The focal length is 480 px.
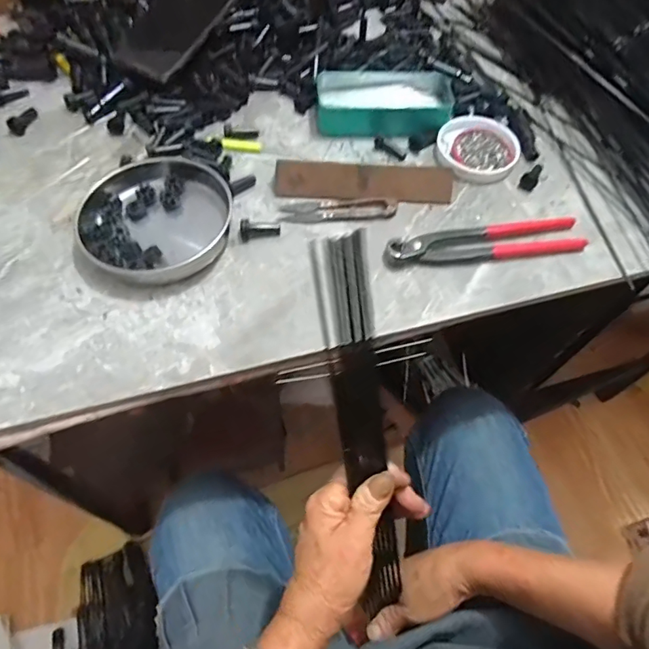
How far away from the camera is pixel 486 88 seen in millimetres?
611

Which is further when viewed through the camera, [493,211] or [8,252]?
[493,211]

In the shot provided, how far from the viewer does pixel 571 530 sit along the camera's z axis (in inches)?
44.24

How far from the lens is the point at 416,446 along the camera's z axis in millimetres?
625

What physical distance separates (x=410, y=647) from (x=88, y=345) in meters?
0.38

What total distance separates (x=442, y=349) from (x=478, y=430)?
0.64m

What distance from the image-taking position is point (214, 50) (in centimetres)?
59.9

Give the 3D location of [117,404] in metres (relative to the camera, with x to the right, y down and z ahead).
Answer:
(-0.166, 0.064, 0.386)

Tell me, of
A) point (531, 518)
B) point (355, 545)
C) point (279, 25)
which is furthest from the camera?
point (279, 25)

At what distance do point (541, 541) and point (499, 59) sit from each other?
0.60 meters

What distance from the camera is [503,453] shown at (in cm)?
55.5

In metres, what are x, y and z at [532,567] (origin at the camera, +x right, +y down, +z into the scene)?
(0.171, 0.199, 0.397)

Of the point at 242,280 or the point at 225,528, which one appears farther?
the point at 225,528

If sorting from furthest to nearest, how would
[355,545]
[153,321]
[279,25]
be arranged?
[279,25]
[153,321]
[355,545]

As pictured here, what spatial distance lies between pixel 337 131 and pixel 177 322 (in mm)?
301

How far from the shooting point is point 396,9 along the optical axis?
69.9cm

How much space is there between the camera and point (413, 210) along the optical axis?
502 mm

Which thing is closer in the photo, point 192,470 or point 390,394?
point 192,470

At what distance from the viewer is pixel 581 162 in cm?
54.9

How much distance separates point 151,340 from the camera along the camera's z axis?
409 mm

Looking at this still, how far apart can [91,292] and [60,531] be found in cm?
81.6

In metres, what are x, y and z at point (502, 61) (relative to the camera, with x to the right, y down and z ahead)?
(0.239, -0.353, 0.650)

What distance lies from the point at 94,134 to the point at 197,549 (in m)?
0.46
